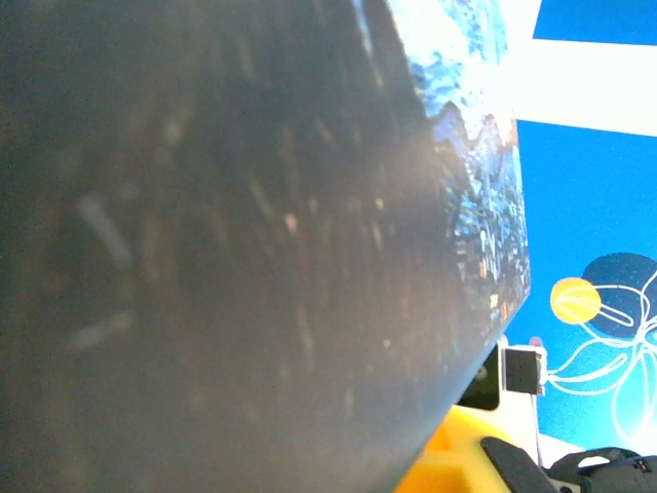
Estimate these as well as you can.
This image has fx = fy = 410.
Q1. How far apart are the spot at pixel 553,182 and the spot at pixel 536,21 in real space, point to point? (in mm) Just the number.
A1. 227

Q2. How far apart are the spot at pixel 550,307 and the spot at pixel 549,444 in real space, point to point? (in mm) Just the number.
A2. 185

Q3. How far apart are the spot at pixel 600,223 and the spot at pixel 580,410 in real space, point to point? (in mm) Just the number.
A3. 250

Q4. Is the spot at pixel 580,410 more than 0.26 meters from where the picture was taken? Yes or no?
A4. Yes.

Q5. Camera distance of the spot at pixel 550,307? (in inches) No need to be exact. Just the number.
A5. 22

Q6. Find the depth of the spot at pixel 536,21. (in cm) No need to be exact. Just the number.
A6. 56

